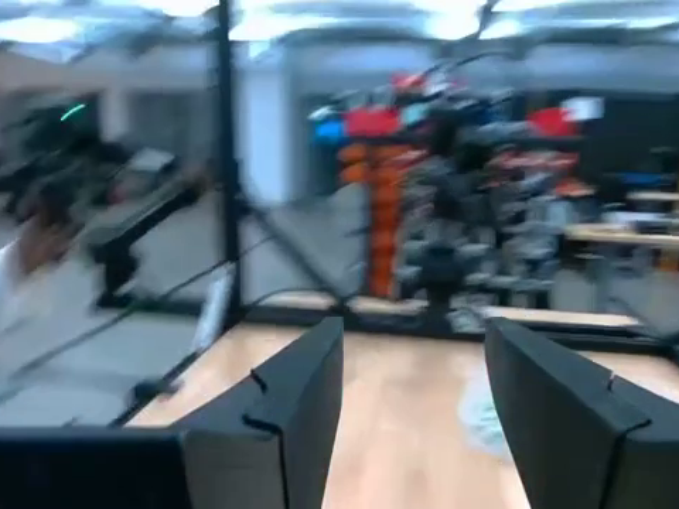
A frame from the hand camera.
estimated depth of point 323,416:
8cm
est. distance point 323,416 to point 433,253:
69cm
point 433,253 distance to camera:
75cm
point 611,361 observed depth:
67cm
